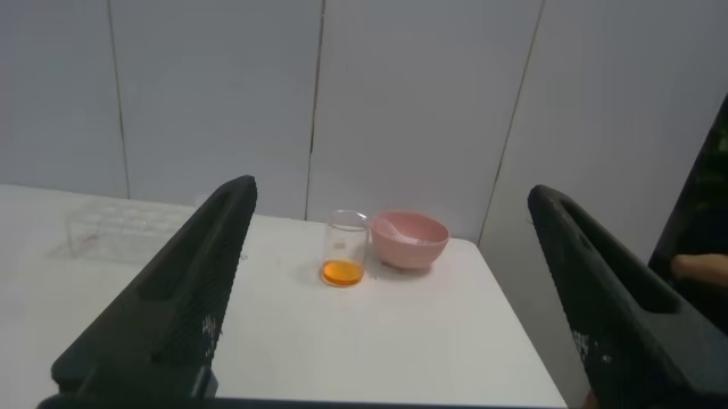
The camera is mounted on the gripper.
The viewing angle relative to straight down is 69°.
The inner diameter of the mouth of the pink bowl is 143 mm.
